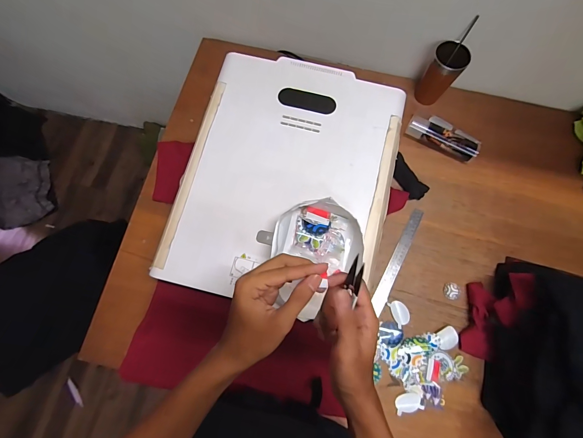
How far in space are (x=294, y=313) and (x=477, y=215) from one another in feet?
2.119

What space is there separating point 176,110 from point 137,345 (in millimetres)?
586

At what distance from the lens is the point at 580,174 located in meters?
0.780

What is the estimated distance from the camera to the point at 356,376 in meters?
0.311

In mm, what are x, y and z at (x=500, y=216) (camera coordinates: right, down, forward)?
(531, -6, 765)

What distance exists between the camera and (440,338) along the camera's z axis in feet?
2.212

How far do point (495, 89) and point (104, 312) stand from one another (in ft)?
4.017

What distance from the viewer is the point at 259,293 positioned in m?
0.329

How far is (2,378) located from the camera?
818 millimetres

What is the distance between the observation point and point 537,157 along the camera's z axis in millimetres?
839

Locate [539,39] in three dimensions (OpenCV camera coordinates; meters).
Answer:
(0.669, -0.482, 0.812)

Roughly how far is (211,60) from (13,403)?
5.529ft

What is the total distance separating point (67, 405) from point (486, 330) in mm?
1666

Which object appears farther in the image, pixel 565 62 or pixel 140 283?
pixel 565 62

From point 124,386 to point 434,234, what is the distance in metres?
1.387

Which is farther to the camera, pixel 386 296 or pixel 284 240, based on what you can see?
pixel 386 296

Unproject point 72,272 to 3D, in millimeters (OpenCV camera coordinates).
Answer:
(-706, 171, 969)

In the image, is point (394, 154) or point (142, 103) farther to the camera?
point (142, 103)

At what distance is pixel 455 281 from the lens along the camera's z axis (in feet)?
2.356

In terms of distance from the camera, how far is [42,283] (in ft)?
3.087

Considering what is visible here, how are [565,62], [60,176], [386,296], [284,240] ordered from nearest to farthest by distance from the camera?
[284,240]
[386,296]
[565,62]
[60,176]

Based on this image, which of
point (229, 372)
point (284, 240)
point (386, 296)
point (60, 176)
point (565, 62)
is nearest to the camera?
point (229, 372)

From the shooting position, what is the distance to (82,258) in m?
0.989
